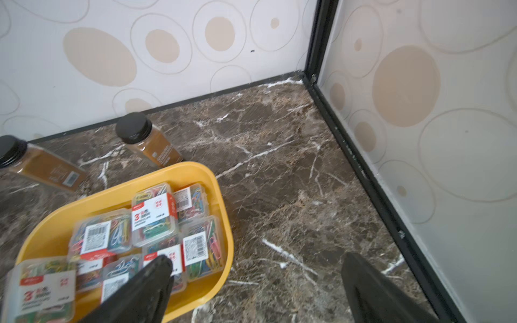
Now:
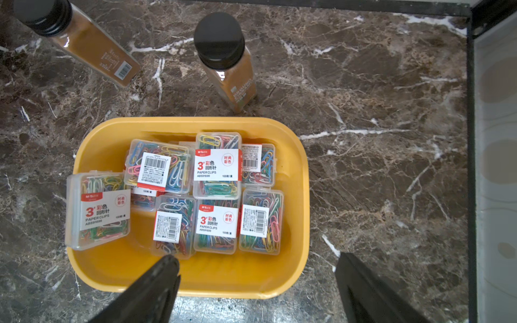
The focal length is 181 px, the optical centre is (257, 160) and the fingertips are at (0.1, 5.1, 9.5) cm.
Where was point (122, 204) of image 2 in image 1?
[66, 285]
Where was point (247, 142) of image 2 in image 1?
[178, 189]
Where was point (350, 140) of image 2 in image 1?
[258, 161]
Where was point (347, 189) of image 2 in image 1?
[268, 194]
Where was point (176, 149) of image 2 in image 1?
[116, 215]
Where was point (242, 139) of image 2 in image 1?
[170, 186]
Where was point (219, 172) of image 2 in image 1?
[152, 215]
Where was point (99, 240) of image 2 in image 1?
out of view
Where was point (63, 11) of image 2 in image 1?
[20, 148]
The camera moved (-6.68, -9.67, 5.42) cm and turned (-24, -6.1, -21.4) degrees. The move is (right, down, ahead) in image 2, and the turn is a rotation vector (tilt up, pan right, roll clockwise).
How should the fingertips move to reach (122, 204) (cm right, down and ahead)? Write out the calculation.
Same point in image 1: (66, 285)
Lens distortion: small, but non-square pixels can throw off triangulation
Depth ≈ 20.8 cm
Right of the camera ≈ -15.6 cm
Down from the camera ≈ 4.8 cm
Offset = (right, down, depth) - fingertips = (-15.6, 4.8, 20.8) - (0.1, 5.1, 9.5) = (-15.7, -0.3, 11.3) cm
Is that point where the fingertips would close? no
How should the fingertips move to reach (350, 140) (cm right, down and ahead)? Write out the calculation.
Same point in image 1: (258, 161)
Lens distortion: small
With the camera's turn undone = (258, 161) rotated by (24, 6.1, 21.4) degrees = (293, 86)
Shift in x = 293 - 350 = -57 px
Pixels from centre = 293 - 257 = 36 px
Depth = (focal length * move right - pixels from centre * move ahead) / shift = (181 * (-6.68) - 36 * 5.42) / (-57) = (-1209.08 - 195.12) / (-57) = -1404.2 / (-57) = 24.6 cm
Right of the camera ≈ 12.6 cm
Down from the camera ≈ -2.5 cm
Offset = (right, down, depth) - fingertips = (12.6, -2.5, 24.6) - (0.1, 5.1, 9.5) = (12.5, -7.6, 15.1) cm
Is that point where the fingertips would close? no
